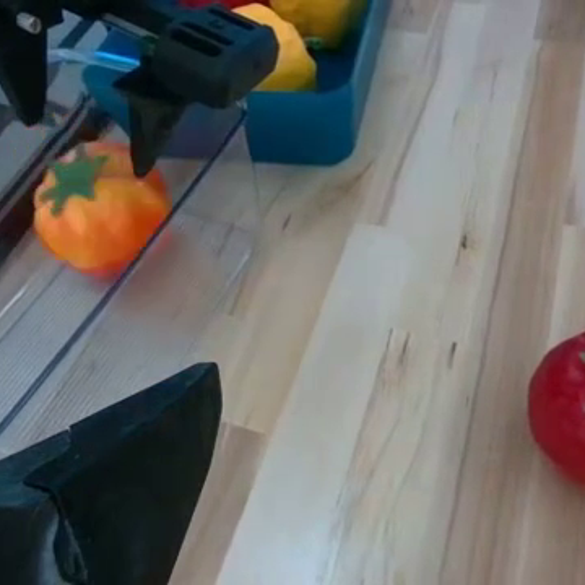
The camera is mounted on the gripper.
### Please report the up or down distance, in the wrist camera image, between the gripper's pointing line and the blue basket seen at <301, 122>. Give it in centimeters. No need to be exact. Answer in a sentence.
To bring the jaws onto the blue basket seen at <301, 122> vertically in the wrist view, the gripper should travel 5 cm up.

### How much more must the gripper move forward for its fingers to be level with the yellow pepper seen at <291, 78>? Give it in centimeters. No need to be exact. Answer in a sentence.
The gripper's remaining advance to be level with the yellow pepper seen at <291, 78> is 29 cm.

### how much left or right till im lined up with the blue basket seen at <301, 122>
Give it in centimeters. No need to be exact. Answer in a sentence.
Relative to the jaws, the side-to-side position of the blue basket seen at <301, 122> is 5 cm left.

### The yellow pepper seen at <291, 78> is to the right of the end effector, true? Return a boolean.
False

### If I want the fingers aimed exactly at the orange tomato seen at <103, 208>, how do I shift them without going forward? Give it in centimeters. No need to be exact. Answer in a sentence.
The gripper is lined up with the orange tomato seen at <103, 208> once it moves 15 cm left and 0 cm up.

### Is the orange tomato seen at <103, 208> beyond where the jaws end up after a 10 cm advance along their pointing direction? Return a boolean.
True

### Would moving the gripper 20 cm in its pointing direction leave it still before the blue basket seen at <301, 122>? Return a boolean.
True

